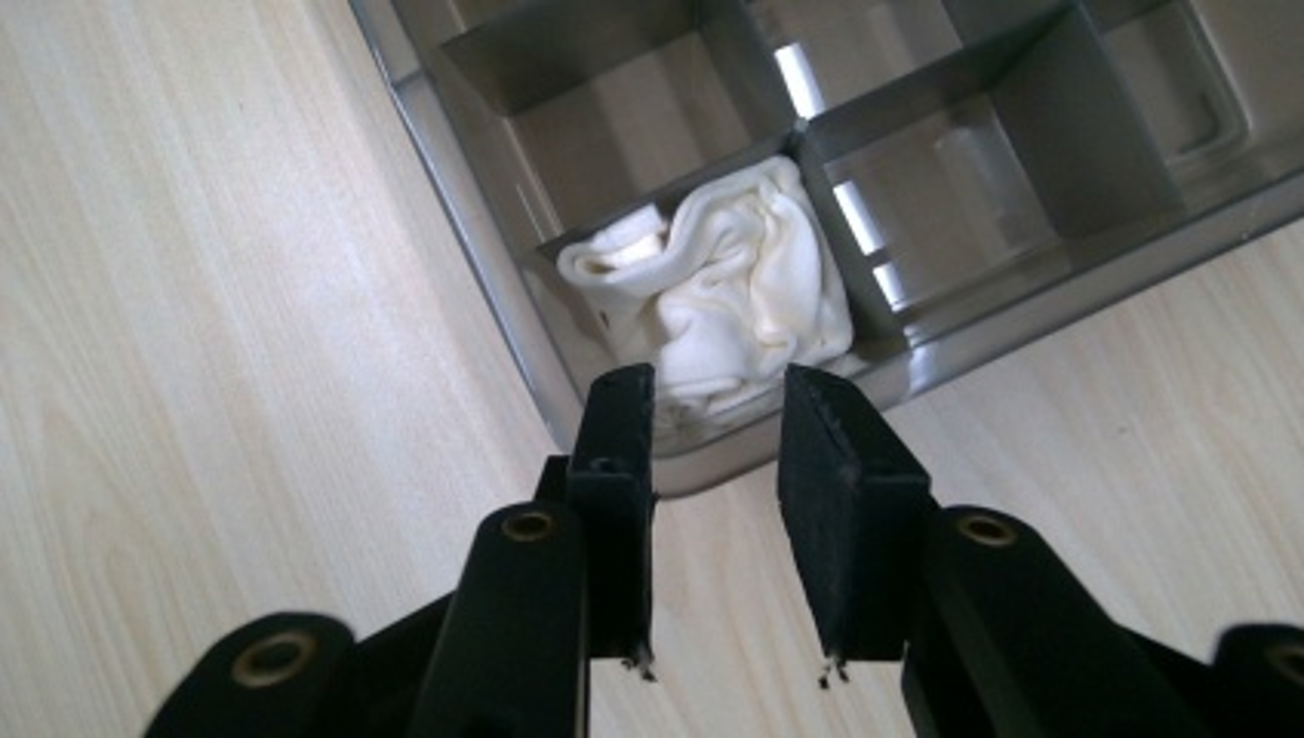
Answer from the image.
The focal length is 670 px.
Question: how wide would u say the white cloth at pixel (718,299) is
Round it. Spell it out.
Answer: Six centimetres

